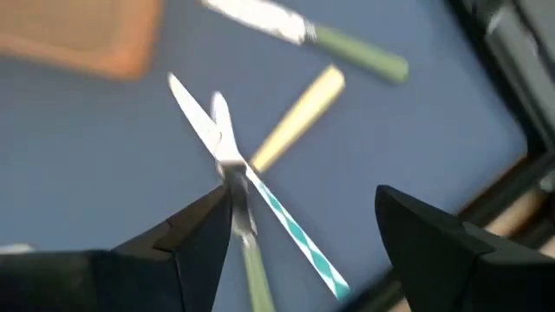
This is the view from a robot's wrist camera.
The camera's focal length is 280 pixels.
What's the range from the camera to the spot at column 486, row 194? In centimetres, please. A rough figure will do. Somewhere near 27 centimetres.
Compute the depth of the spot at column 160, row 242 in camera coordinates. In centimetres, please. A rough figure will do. Depth: 6 centimetres.
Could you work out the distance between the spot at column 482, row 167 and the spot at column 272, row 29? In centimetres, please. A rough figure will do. That's roughly 24 centimetres.
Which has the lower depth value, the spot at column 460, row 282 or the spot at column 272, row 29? The spot at column 460, row 282 is the nearer one.
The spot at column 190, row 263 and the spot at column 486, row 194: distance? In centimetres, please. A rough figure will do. roughly 31 centimetres
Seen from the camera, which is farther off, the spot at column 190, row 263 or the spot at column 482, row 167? The spot at column 482, row 167, I'd say.
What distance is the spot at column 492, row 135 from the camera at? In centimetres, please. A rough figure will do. Roughly 28 centimetres.
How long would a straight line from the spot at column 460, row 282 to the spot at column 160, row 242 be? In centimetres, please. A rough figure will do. Somewhere around 7 centimetres.
